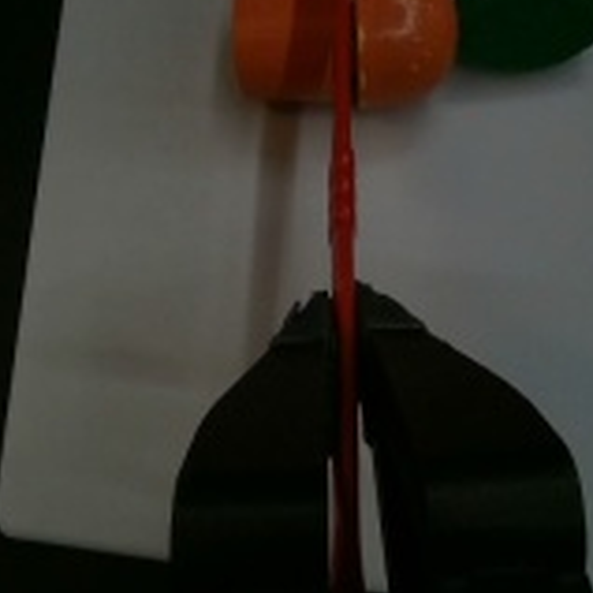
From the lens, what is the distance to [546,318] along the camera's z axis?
0.20 m

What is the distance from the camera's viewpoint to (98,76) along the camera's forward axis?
0.23m

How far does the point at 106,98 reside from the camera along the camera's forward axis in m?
0.22

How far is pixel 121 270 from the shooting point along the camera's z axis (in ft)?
0.70

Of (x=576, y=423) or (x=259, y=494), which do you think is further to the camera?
(x=576, y=423)

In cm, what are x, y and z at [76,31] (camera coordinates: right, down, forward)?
(-8.7, -7.9, 22.9)

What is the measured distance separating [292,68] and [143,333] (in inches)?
3.40

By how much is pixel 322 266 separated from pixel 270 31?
0.205ft

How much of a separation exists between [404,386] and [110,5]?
19.2 centimetres

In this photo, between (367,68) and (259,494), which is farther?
(367,68)

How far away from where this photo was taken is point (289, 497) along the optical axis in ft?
0.24

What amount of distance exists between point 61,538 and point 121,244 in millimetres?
77

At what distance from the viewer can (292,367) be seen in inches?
3.90

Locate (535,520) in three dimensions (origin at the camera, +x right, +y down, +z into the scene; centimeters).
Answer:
(2.9, 2.0, 7.2)

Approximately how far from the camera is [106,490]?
0.20 metres

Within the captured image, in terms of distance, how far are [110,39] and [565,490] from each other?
0.689 ft

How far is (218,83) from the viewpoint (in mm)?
220

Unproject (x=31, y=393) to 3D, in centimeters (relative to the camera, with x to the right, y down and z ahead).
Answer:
(-9.3, 2.5, 20.9)

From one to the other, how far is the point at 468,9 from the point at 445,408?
0.14 m

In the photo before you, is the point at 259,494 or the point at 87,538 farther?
the point at 87,538

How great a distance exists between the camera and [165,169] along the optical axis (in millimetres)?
217
